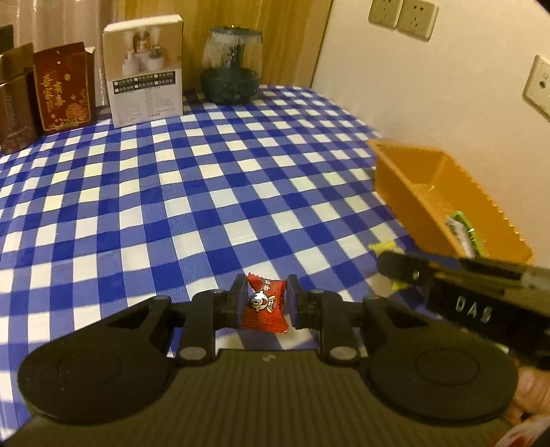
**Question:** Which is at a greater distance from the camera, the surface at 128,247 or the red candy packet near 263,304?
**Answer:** Probably the surface at 128,247.

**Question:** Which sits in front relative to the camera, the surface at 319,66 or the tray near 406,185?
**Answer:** Closer: the tray near 406,185

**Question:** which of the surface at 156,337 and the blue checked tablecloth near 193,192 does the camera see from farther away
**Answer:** The blue checked tablecloth near 193,192 sits farther back.

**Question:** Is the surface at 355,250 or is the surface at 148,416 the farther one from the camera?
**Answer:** The more distant is the surface at 355,250.

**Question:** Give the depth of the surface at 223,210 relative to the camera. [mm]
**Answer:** The depth is 281 millimeters.

